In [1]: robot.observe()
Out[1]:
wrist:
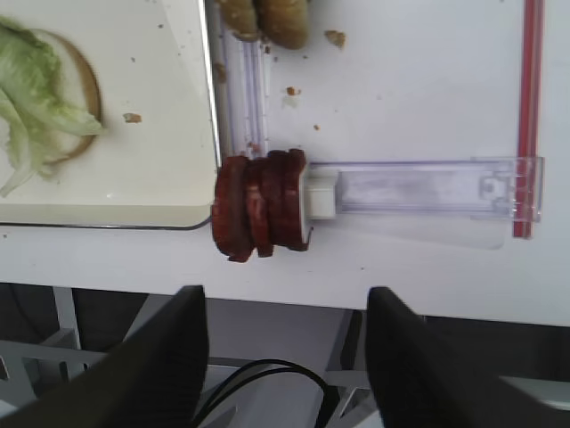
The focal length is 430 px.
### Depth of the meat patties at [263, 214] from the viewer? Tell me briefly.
Close to 24.0 cm.

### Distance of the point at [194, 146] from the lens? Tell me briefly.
Roughly 30.0 cm from the viewpoint.

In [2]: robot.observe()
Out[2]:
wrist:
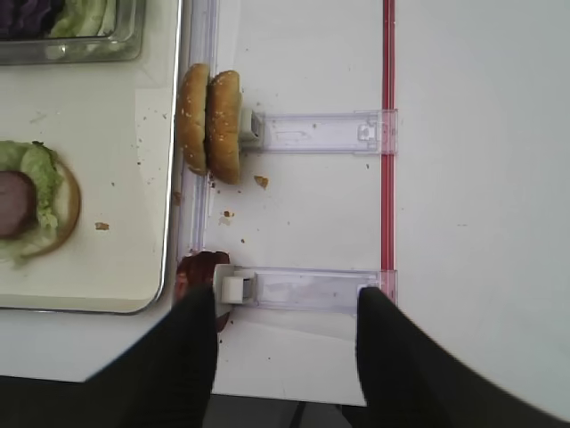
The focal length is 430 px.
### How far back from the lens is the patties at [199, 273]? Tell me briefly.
32.4 cm or so.

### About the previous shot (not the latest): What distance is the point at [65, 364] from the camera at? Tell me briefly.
55.1 cm, roughly.

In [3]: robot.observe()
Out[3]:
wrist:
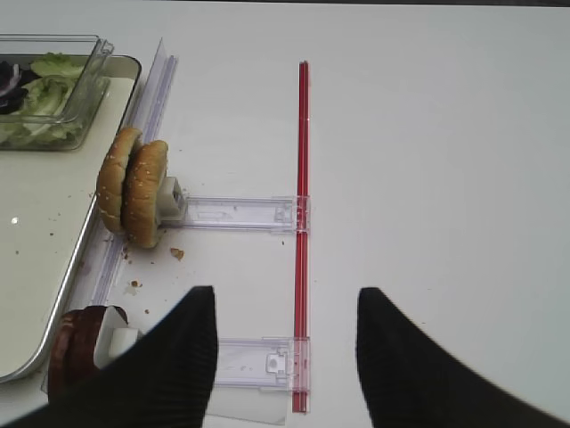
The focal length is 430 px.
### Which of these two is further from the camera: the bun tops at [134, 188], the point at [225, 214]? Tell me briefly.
The point at [225, 214], by depth.

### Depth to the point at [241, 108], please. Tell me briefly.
I'd estimate 49.3 cm.

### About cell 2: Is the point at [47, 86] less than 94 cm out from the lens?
yes

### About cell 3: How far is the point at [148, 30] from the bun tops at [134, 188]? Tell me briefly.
Straight line: 33.8 cm.

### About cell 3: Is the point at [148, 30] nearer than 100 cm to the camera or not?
yes

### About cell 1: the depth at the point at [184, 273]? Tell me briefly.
The point at [184, 273] sits about 32.9 cm away.

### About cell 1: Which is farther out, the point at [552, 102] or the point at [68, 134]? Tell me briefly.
The point at [68, 134] is deeper.

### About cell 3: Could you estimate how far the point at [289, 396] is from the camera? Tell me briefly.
Approximately 31.4 cm.

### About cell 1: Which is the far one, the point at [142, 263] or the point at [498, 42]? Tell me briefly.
It's the point at [142, 263].

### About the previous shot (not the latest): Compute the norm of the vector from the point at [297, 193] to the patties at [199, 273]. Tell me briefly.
I'd say 11.0 cm.

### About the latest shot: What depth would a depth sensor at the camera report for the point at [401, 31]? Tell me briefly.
Close to 58.4 cm.

